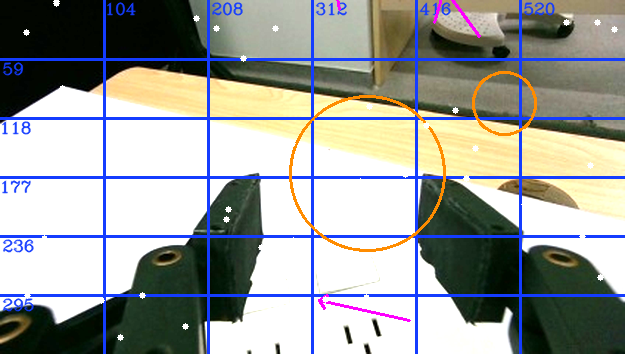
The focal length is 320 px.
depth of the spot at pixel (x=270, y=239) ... 207 mm.
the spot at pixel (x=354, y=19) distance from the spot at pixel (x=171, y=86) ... 1002 mm.
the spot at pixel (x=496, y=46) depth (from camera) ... 1389 mm.
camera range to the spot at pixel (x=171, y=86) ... 425 mm.
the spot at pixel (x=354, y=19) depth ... 1230 mm.
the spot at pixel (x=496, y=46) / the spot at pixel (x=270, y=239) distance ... 1568 mm.
